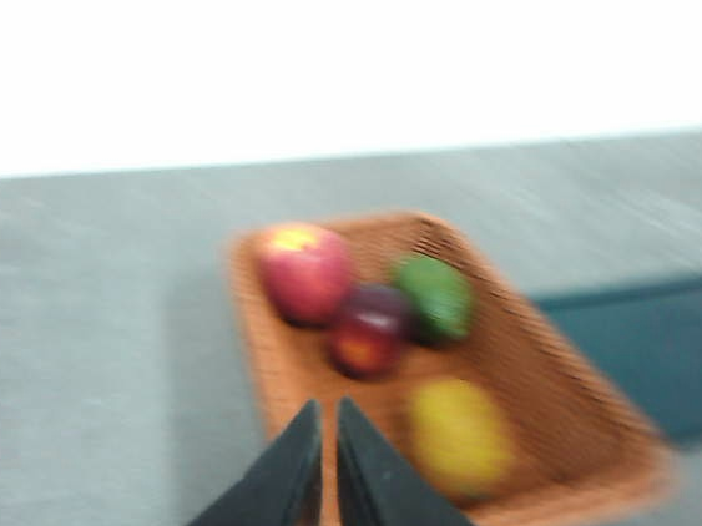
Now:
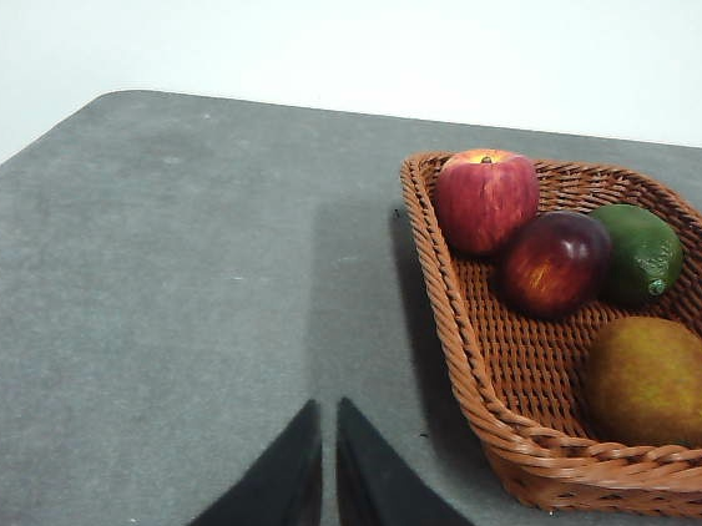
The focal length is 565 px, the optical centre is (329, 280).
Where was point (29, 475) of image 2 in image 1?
out of view
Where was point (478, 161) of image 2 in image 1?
[298, 246]
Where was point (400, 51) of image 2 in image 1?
[218, 106]
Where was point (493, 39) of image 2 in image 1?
[302, 83]
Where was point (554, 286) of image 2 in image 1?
[374, 356]
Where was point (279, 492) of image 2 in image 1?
on the gripper
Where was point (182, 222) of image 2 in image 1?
[27, 347]
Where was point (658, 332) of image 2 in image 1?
[450, 397]
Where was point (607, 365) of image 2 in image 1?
[417, 433]
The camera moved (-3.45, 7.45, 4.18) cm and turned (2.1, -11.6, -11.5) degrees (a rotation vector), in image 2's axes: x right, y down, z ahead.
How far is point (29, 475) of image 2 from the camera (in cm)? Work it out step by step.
In image 1: out of view, so can't triangulate
Estimated depth ≈ 23.6 cm
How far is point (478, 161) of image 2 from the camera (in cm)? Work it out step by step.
In image 1: (298, 246)
Lens distortion: small
With the camera's turn undone = (298, 246) rotated by (-2.1, 11.6, 11.5) degrees = (418, 272)
Disparity in y = 272 − 161 = 111 px
Pixels from centre = 272 − 280 = -8 px
Depth = (focal length × move down − pixels from centre × move ahead) ÷ disparity = (565 × 7.45 − (-8) × 4.18) ÷ 111 = (4209.25 − (-33.44)) ÷ 111 = 4242.69 ÷ 111 = 38.2 cm
